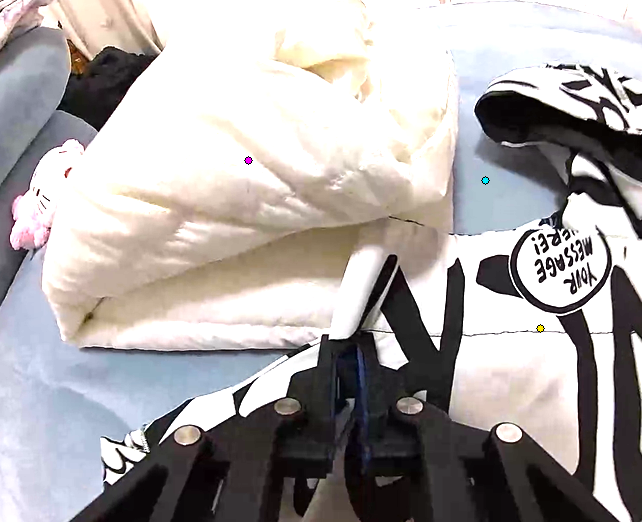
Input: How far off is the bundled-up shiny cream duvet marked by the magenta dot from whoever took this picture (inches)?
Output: approximately 3.6 in
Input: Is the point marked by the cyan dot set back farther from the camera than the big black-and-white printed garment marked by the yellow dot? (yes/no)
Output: yes
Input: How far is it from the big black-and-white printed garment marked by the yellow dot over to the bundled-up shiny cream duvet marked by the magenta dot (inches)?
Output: approximately 4.6 in
